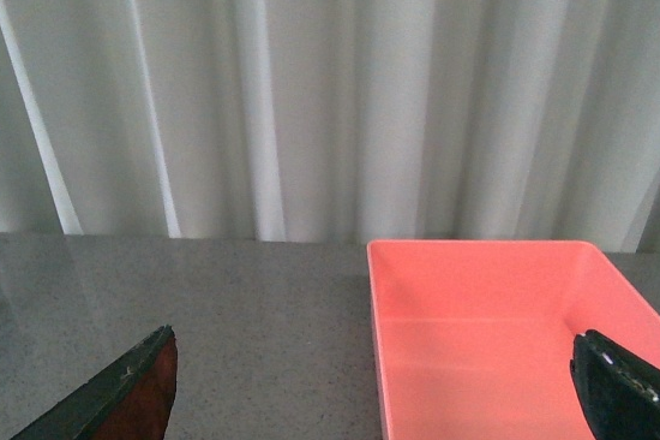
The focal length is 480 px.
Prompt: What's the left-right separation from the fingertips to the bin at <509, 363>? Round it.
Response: 7 in to the right

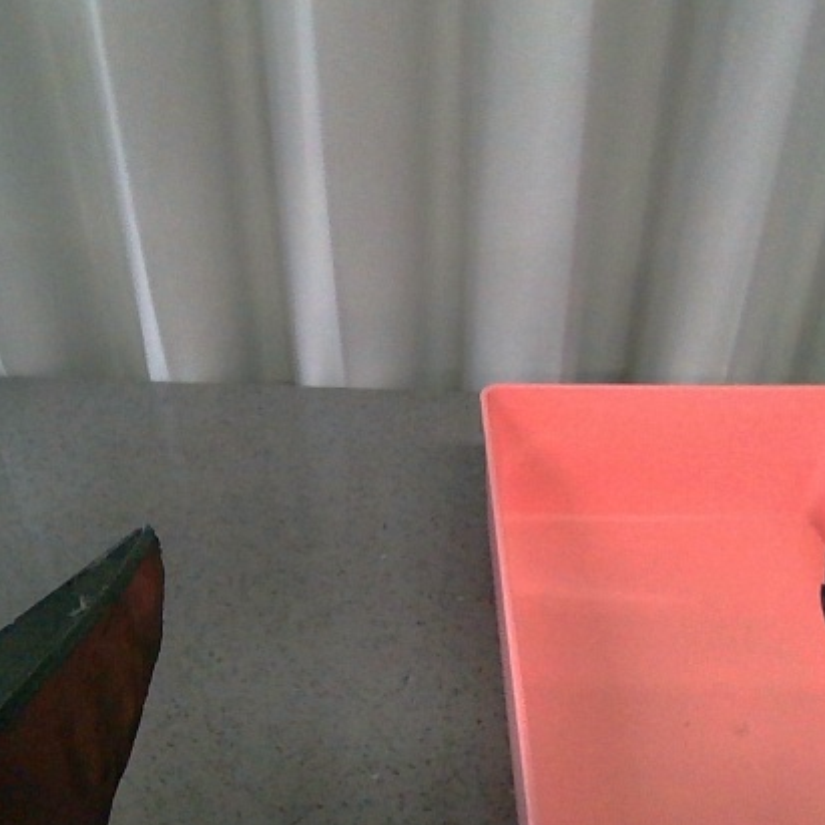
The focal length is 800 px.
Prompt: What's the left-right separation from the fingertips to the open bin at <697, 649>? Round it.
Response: 6 in to the right

